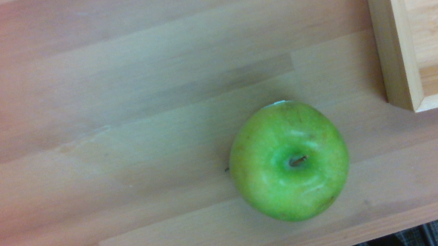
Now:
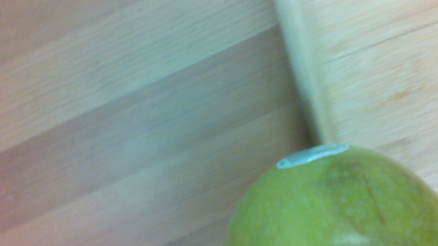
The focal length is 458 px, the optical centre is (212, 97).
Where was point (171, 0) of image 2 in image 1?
out of view
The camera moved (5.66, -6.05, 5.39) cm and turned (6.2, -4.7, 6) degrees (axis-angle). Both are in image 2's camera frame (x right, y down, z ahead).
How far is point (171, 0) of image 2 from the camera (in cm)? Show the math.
In image 1: out of view, so can't triangulate
Depth ≈ 24.8 cm
